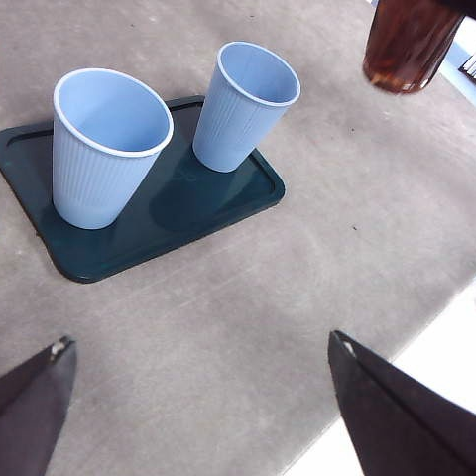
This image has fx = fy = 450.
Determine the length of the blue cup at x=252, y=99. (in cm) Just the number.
12.2
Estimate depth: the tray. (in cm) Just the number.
44.0
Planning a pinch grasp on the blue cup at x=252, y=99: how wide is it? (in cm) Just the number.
7.1
